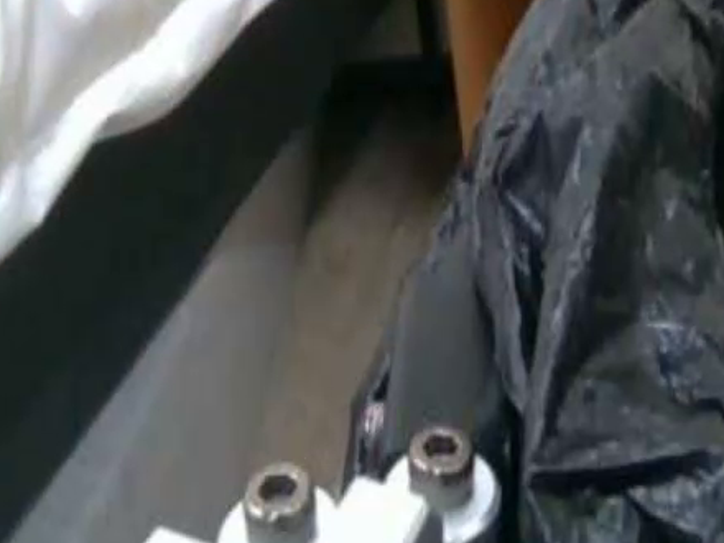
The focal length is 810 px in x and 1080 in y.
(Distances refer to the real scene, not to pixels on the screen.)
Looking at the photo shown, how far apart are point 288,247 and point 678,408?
2.480 ft

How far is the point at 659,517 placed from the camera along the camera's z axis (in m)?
0.093

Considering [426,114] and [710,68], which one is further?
[426,114]

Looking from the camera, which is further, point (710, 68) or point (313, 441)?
point (313, 441)

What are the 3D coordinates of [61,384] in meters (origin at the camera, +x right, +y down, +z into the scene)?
(-0.148, 0.042, 0.421)

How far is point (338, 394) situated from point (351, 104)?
506 mm

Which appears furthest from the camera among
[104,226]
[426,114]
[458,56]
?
[426,114]

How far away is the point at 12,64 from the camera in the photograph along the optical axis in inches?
12.63

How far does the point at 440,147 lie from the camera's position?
1.020m

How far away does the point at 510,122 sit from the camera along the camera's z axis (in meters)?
0.129

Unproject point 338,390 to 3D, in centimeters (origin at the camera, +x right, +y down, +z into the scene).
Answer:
(-2.0, 8.3, 75.2)

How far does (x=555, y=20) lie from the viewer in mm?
137

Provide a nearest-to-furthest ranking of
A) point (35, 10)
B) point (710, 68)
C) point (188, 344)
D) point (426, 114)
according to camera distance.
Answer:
point (710, 68) < point (35, 10) < point (188, 344) < point (426, 114)

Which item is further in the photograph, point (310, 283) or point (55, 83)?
point (310, 283)

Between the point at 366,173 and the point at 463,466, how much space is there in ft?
3.064

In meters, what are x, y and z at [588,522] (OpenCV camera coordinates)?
(0.028, 0.023, 0.096)

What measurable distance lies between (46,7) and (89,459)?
182mm

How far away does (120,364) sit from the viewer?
1.522 ft

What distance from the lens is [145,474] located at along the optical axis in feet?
1.541

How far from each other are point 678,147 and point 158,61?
33.0cm

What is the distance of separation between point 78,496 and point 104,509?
0.047ft

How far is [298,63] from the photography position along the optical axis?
65.4 cm

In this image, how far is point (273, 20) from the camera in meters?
0.593
